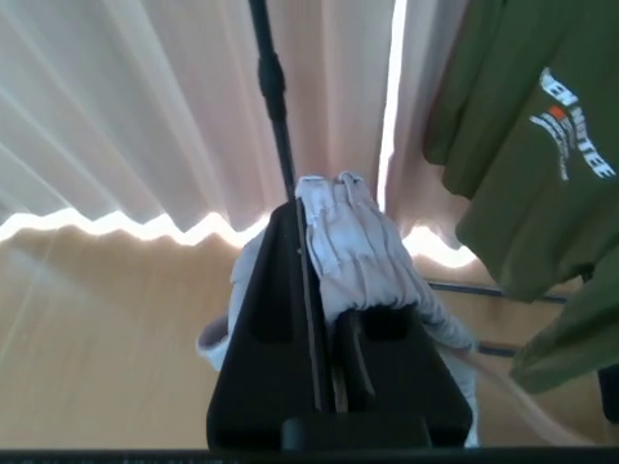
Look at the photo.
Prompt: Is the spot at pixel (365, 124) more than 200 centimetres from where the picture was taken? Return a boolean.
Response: false

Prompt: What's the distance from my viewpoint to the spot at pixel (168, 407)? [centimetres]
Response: roughly 111.7 centimetres

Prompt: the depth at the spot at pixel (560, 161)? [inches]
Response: roughly 20.8 inches

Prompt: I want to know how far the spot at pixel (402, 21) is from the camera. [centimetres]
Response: roughly 56.0 centimetres

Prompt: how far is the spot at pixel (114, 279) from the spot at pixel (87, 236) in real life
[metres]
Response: roughly 0.206 metres

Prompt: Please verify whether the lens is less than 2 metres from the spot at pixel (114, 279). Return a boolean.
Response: true

